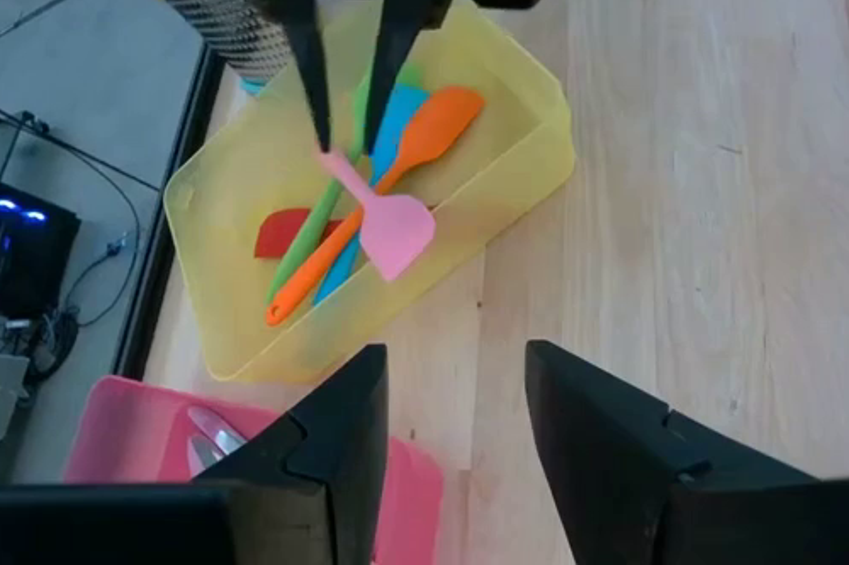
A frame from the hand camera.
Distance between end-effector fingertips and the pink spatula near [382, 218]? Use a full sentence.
The pink spatula near [382, 218] sits 0.187 m from the gripper's fingertips.
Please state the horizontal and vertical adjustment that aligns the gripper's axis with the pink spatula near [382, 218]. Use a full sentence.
The in-plane displacement from the gripper axis to the pink spatula near [382, 218] amounts to 0.020 m left and 0.020 m down.
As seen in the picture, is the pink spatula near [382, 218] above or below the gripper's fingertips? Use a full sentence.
In the picture, the pink spatula near [382, 218] is above the gripper's fingertips.
